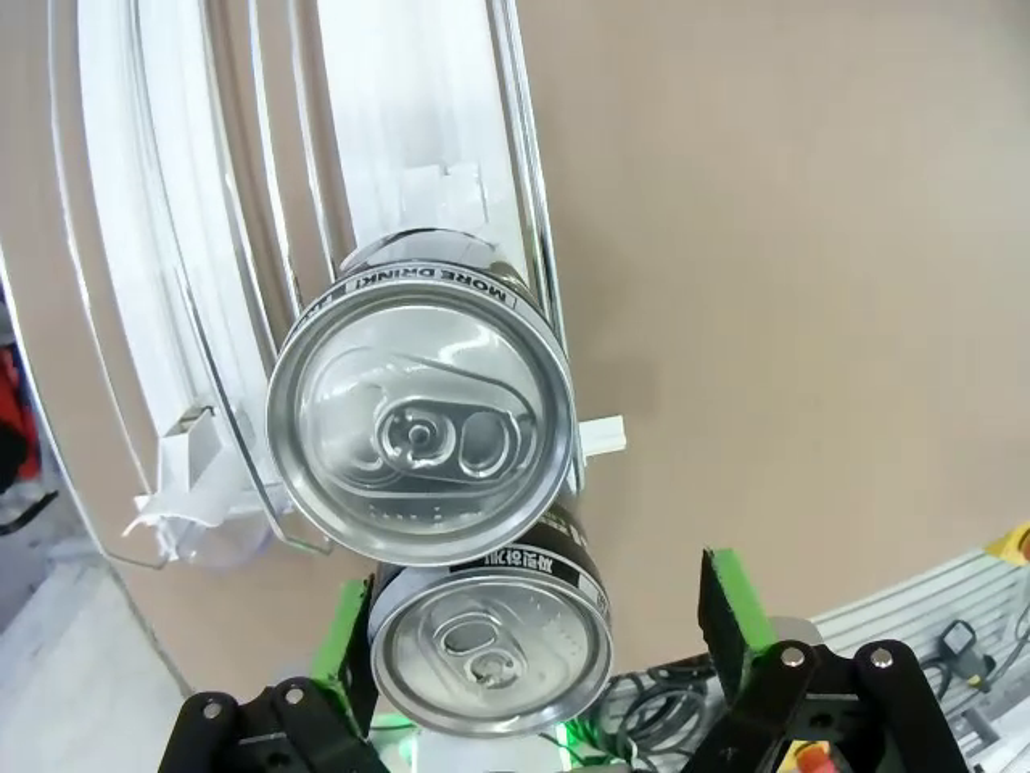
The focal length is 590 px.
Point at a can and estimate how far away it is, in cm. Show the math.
Location: (424, 414)
Edge pixels: (341, 277), (499, 545)
Apparent size = √((499 − 341)² + (545 − 277)²) = 311 px
Physical size ≈ 5.6 cm
Depth = focal length × physical size ÷ apparent size = 590 × 5.6 ÷ 311 = 10.6 cm
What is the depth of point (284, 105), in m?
0.201
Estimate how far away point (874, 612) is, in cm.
51.8
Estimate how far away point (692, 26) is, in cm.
20.4
